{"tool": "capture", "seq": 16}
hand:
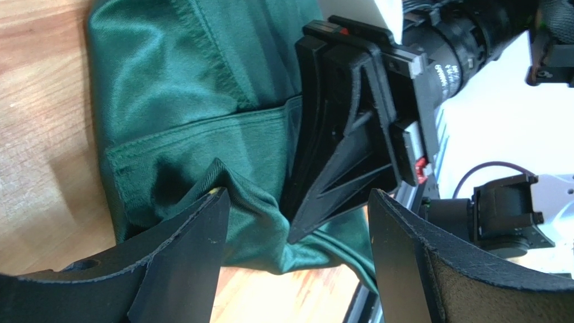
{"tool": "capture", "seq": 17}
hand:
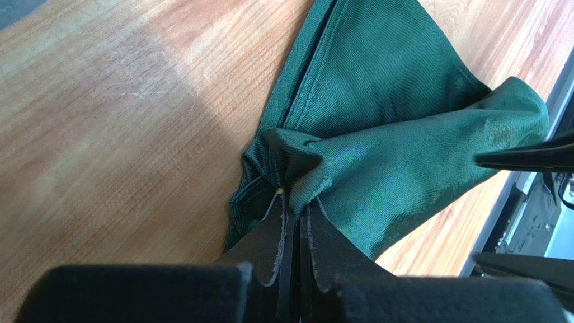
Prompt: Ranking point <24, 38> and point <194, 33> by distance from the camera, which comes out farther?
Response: point <194, 33>

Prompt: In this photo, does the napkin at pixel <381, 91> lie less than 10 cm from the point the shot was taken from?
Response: no

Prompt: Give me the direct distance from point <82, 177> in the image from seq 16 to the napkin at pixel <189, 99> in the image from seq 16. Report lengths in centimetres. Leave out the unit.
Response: 6.3

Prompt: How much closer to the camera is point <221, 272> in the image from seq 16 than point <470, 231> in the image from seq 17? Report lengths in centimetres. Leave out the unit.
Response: 9.0

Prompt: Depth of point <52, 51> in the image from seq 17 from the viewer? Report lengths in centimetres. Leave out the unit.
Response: 10.1

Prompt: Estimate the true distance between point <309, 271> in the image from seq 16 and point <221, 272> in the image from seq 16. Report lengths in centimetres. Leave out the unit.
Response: 9.0

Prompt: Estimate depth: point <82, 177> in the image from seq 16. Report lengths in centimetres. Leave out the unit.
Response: 14.4

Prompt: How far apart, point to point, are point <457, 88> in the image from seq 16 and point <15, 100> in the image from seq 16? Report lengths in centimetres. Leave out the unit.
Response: 21.2

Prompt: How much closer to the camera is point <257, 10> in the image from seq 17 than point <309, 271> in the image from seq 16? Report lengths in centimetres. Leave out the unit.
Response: 13.0

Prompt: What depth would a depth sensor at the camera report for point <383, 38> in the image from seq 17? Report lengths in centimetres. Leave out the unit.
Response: 18.6

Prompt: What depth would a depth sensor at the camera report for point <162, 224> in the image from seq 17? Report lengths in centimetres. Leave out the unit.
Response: 12.9

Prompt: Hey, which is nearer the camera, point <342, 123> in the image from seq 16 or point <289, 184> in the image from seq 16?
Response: point <342, 123> in the image from seq 16

